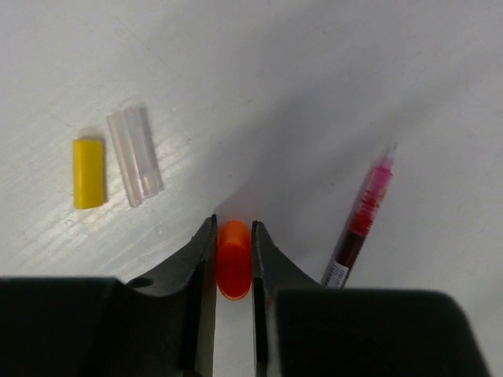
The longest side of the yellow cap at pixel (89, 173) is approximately three centimetres.
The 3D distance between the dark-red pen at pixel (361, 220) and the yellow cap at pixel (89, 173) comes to thirteen centimetres.
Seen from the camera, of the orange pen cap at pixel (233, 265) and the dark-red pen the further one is the dark-red pen.
